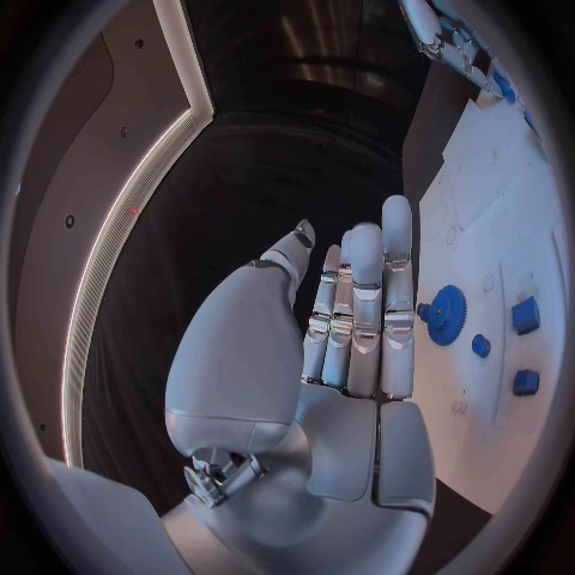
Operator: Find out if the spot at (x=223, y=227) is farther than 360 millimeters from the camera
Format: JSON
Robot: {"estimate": true}
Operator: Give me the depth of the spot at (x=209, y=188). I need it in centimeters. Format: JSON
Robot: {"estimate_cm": 85.2}
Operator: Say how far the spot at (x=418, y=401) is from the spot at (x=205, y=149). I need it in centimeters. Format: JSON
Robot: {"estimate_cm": 156.4}
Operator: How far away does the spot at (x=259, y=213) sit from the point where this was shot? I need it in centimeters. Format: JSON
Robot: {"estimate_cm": 73.8}
